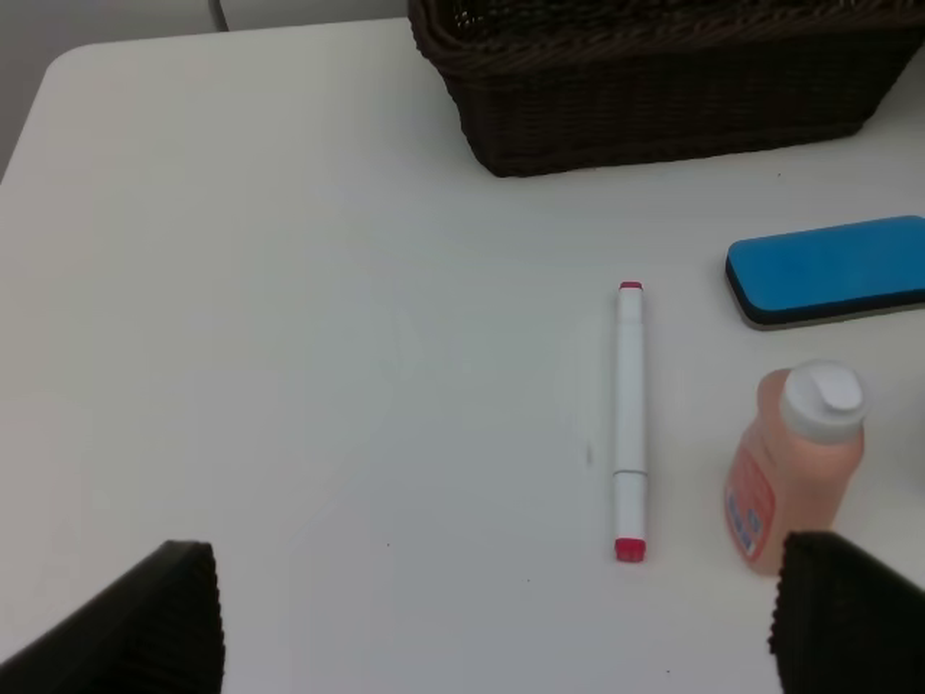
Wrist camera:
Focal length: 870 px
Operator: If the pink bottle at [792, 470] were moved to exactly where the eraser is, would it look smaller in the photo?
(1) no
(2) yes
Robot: (2)
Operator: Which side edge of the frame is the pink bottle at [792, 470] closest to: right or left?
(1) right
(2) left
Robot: (1)
